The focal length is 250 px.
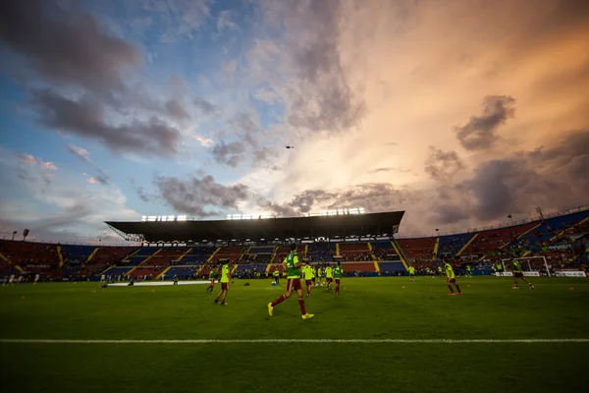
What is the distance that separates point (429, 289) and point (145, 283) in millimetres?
36766

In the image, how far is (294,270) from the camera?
841cm

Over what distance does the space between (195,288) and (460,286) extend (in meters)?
22.5

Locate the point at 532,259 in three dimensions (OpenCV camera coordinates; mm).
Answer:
(34209, 9099, 35688)

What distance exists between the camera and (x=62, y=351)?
466cm

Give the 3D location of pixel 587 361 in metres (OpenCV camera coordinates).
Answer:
(4.47, 2.51, 3.79)

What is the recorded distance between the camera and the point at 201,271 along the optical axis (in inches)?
2035

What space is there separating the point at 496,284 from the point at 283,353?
22.6 metres

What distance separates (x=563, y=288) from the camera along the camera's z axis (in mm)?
14914

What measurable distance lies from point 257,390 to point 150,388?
137 cm

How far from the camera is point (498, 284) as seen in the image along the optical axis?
772 inches

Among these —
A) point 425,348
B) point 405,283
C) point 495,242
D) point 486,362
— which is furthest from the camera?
point 495,242

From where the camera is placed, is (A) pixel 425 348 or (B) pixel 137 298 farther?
(B) pixel 137 298

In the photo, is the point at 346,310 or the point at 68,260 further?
the point at 68,260

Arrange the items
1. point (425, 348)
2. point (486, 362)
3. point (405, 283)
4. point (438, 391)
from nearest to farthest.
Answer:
point (438, 391) < point (486, 362) < point (425, 348) < point (405, 283)

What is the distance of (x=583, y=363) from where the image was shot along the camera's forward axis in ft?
12.2

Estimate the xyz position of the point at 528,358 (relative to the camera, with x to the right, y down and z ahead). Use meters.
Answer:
(3.75, 2.58, 3.97)

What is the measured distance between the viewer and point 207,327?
659 centimetres

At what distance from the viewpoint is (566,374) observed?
3342 millimetres

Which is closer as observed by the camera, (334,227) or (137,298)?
(137,298)

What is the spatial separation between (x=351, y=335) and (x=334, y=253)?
5349 centimetres

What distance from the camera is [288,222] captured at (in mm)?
55625

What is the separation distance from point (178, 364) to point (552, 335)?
7.34 m
